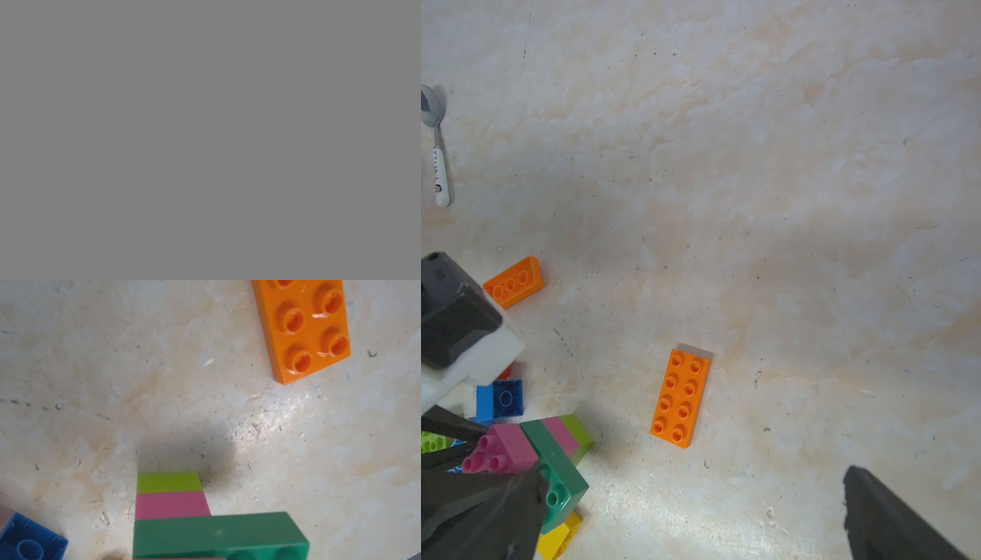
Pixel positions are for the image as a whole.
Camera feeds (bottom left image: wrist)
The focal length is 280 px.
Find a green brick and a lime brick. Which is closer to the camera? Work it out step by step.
Green brick: at (217, 538), depth ≈ 9.9 cm
Lime brick: at (168, 483), depth ≈ 13.4 cm
Comparison: 9.9 < 13.4
Closer: green brick
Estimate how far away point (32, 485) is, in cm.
13.9
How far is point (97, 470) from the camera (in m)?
0.14
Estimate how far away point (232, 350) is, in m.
0.12
